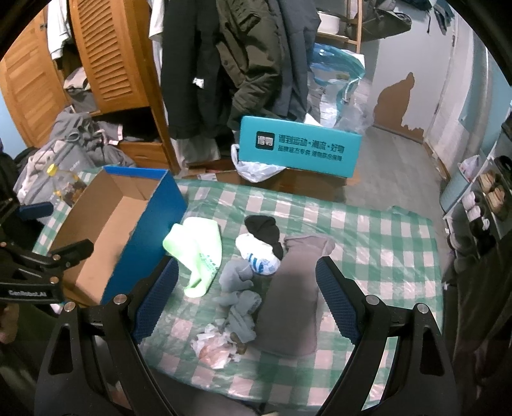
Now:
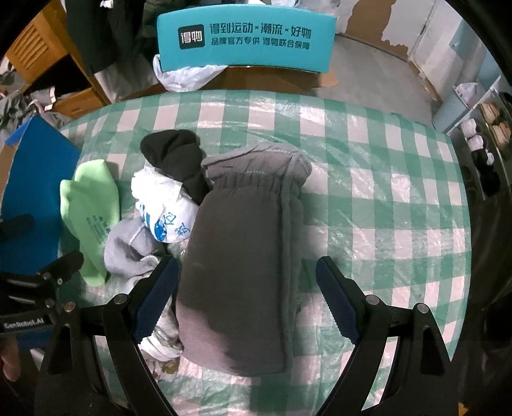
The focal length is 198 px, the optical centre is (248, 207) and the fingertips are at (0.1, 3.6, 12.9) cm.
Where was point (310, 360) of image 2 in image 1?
[327, 353]
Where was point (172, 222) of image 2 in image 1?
[267, 264]
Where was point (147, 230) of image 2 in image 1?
[251, 266]
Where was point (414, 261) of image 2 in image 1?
[394, 301]
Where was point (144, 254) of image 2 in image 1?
[247, 279]
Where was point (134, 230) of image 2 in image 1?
[245, 265]
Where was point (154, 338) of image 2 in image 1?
[243, 326]
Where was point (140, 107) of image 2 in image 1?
[236, 191]
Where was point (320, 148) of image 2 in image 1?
[340, 235]
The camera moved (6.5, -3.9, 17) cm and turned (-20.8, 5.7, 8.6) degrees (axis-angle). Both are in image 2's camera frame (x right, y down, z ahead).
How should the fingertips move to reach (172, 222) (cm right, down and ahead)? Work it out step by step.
Match in image 1: (267, 264)
Lens distortion: too large to triangulate
Estimated depth ≈ 15.0 cm
Right of the camera ≈ -6.0 cm
Down from the camera ≈ 1.3 cm
From the fingertips = (right, down, depth) − fingertips = (-6.0, 1.3, 15.0) − (0.1, 3.6, 12.9) = (-6.1, -2.3, 2.1) cm
Between the fingers? no
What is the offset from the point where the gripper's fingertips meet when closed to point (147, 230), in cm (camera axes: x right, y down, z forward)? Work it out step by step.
Match in image 1: (251, 266)
Lens distortion: too large to triangulate
Estimated depth ≈ 15.0 cm
Right of the camera ≈ -8.5 cm
Down from the camera ≈ 2.0 cm
From the fingertips = (right, down, depth) − fingertips = (-8.5, 2.0, 15.0) − (0.1, 3.6, 12.9) = (-8.6, -1.6, 2.1) cm
Between the fingers? no
